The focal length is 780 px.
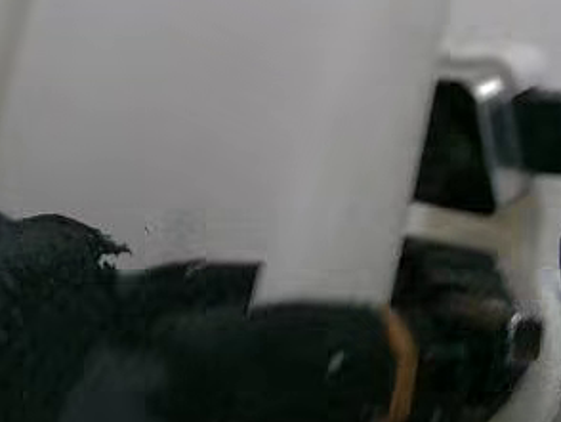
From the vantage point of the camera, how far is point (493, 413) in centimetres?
19.6

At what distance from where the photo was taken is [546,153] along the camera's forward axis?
199 millimetres

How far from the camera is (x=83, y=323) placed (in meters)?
0.09

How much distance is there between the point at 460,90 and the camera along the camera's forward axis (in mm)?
200

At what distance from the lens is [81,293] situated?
85mm

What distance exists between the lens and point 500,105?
19.9cm

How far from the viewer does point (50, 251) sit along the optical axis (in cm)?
8.3

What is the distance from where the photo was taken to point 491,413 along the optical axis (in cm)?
19.6
